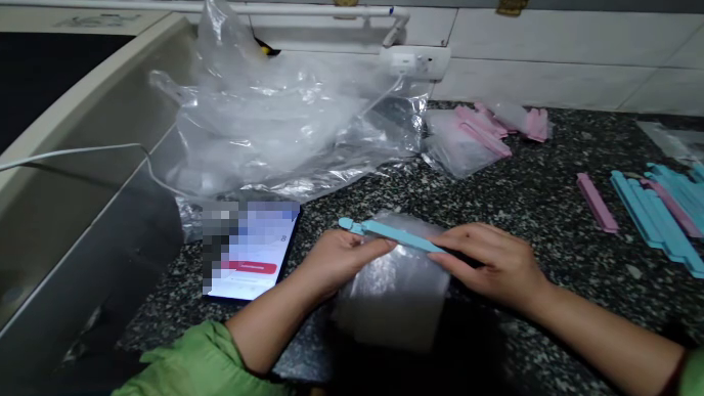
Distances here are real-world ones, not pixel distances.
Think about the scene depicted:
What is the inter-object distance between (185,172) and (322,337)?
1.097 ft

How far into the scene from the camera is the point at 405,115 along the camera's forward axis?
0.48 metres

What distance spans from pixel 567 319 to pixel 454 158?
0.976ft

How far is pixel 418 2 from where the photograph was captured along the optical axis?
1.501 feet

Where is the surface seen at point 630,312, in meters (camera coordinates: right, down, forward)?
(0.276, 0.150, 0.351)

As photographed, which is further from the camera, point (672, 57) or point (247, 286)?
point (672, 57)

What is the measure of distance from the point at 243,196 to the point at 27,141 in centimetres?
23.0

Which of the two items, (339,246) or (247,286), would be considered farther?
(247,286)

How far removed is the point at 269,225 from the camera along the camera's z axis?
425mm

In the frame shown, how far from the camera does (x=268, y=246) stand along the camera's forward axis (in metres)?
0.37

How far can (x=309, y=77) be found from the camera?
574 mm

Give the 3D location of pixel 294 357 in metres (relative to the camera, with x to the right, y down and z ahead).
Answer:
(-0.053, 0.193, 0.307)

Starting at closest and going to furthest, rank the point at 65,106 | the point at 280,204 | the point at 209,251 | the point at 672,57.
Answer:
the point at 65,106 → the point at 209,251 → the point at 280,204 → the point at 672,57

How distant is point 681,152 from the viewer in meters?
0.53

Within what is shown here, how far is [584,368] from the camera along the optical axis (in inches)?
12.38

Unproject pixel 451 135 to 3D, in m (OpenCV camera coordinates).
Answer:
(0.161, -0.136, 0.529)

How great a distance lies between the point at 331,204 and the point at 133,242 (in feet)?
0.81

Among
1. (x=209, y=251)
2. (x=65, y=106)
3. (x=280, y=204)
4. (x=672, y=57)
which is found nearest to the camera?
(x=65, y=106)

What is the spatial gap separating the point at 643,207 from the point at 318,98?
47.8 centimetres

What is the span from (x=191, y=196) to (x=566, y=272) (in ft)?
1.56

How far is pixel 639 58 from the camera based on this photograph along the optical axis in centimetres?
51.4

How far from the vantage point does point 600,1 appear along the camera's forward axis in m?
0.43

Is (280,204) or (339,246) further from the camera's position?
(280,204)
